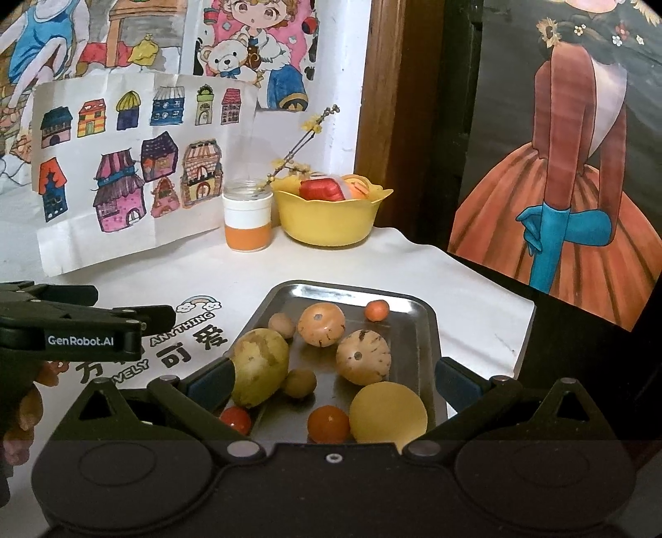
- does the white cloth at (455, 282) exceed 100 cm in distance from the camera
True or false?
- False.
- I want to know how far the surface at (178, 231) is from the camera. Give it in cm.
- 44.4 cm.
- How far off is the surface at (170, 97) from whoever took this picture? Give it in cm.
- 33.7 cm.
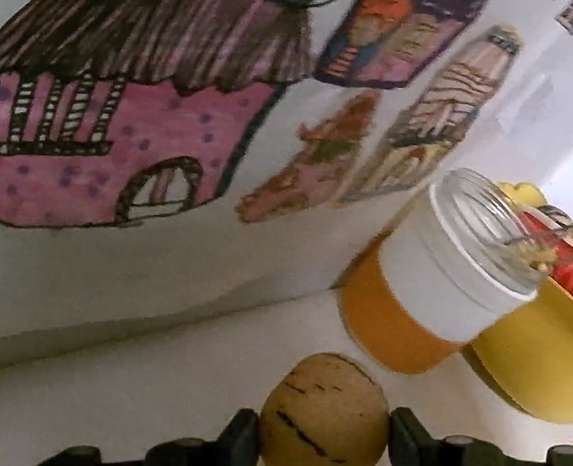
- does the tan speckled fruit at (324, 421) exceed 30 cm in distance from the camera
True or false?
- False.
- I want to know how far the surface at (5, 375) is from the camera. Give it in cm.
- 15.7 cm.
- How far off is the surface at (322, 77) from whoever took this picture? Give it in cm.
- 13.3 cm.
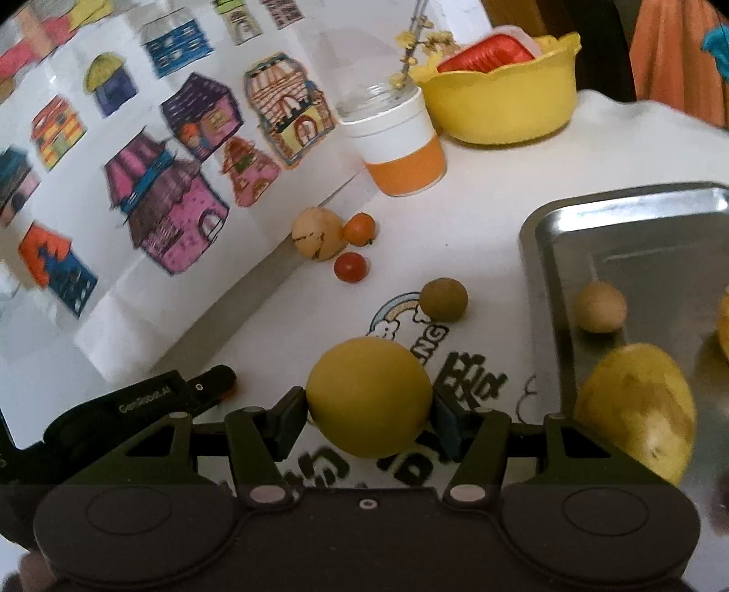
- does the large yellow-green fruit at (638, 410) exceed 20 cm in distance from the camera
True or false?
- False.
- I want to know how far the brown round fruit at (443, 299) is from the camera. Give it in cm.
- 19.5 cm.
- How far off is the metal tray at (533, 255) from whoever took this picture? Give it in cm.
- 19.5 cm.
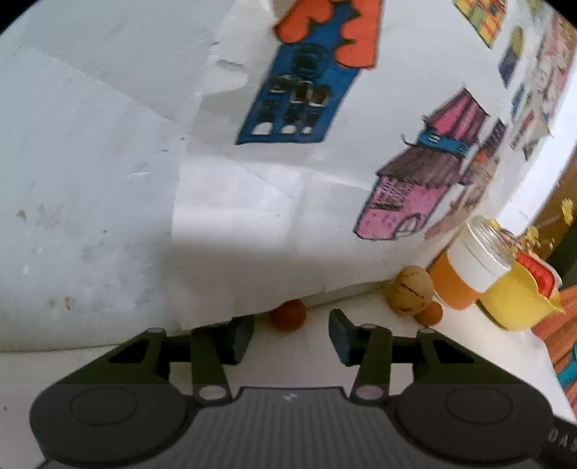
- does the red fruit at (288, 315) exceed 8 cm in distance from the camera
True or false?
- True.
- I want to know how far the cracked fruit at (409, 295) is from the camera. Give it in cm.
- 23.0 cm.
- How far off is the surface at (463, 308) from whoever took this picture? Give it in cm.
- 30.2 cm.
